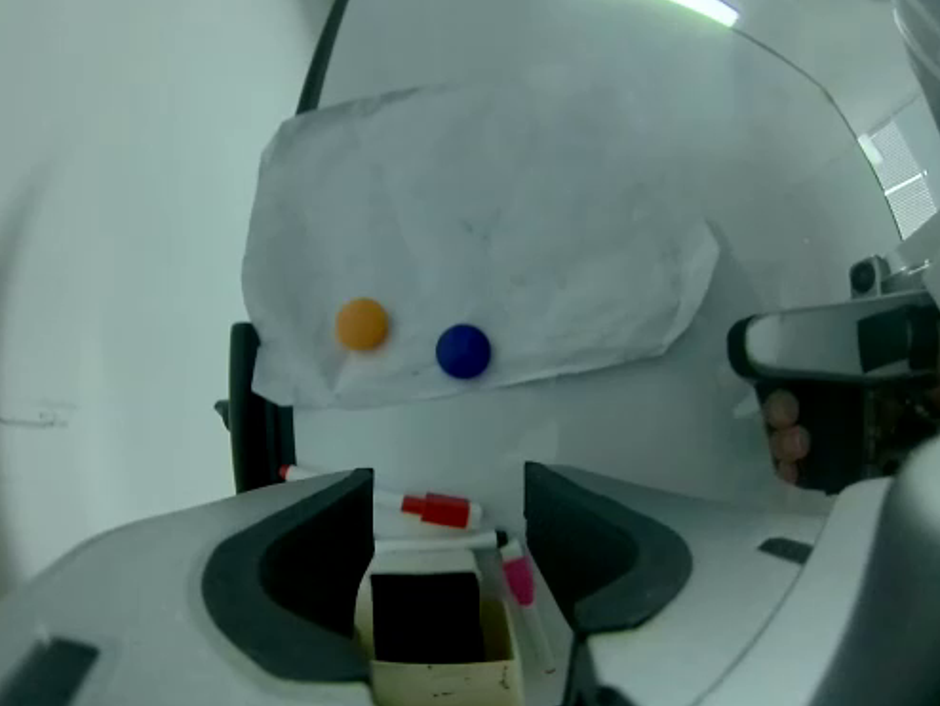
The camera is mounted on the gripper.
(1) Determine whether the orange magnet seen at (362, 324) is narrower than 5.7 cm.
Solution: yes
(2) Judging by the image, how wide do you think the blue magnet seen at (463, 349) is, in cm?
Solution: My estimate is 2.9 cm.
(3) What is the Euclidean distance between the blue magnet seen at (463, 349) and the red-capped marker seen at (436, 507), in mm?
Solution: Looks like 84 mm.
